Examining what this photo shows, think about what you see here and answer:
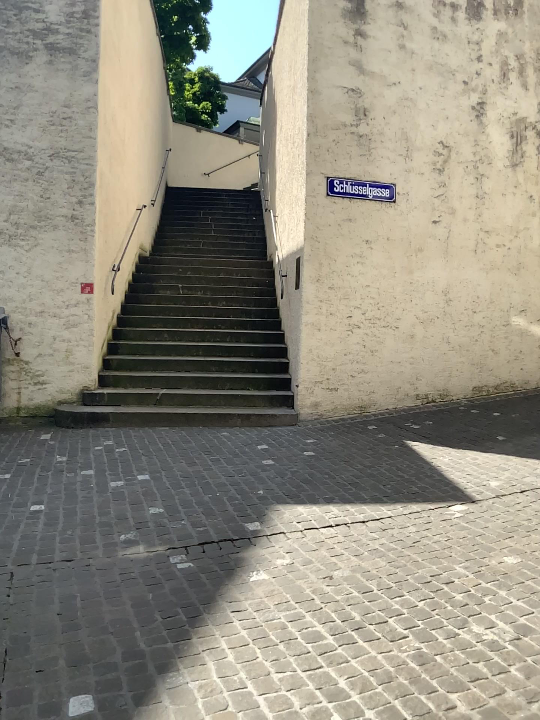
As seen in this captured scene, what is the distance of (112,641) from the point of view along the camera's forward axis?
2.52 meters

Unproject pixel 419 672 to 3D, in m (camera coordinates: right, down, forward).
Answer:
(0.56, 1.20, 2.29)

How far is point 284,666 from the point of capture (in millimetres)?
2314

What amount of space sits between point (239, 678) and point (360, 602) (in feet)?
2.64

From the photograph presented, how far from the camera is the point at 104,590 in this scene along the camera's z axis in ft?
9.83

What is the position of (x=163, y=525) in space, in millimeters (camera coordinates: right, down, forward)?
(-703, 1094, 3902)

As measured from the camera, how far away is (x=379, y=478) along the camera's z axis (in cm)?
482

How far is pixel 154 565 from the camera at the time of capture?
130 inches

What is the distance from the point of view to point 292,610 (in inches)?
109

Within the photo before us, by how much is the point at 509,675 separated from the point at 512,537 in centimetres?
143

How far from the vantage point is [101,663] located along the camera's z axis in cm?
235

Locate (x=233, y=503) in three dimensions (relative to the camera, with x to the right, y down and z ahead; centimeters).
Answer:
(-27, 105, 434)

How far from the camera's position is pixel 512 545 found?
11.4 feet

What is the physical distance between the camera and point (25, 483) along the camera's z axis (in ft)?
15.3
